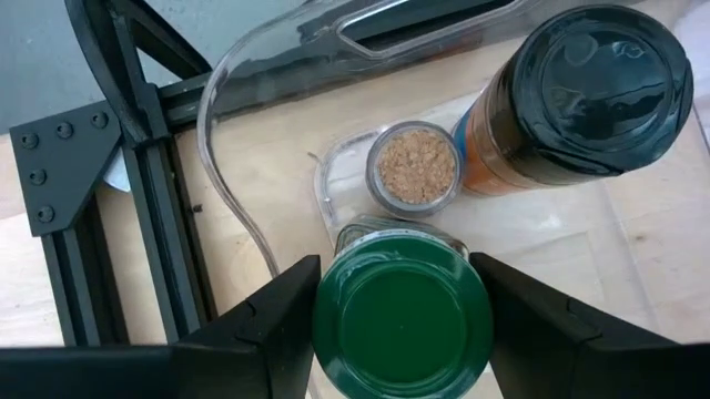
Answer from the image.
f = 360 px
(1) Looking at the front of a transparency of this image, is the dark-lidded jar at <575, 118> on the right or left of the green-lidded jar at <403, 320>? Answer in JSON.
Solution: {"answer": "right"}
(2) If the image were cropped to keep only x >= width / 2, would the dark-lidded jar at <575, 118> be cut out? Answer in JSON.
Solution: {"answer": "no"}
